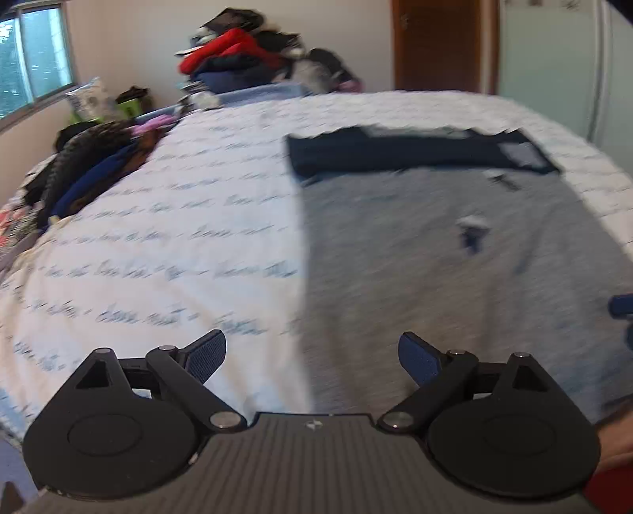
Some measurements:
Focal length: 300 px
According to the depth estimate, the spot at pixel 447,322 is 19.4 cm from the camera.
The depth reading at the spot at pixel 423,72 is 206.6 cm.
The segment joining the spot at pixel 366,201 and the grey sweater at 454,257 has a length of 11.9 cm.
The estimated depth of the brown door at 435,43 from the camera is 185.9 cm.
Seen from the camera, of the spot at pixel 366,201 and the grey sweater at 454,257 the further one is the spot at pixel 366,201.
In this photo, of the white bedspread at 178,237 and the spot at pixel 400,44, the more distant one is the spot at pixel 400,44.
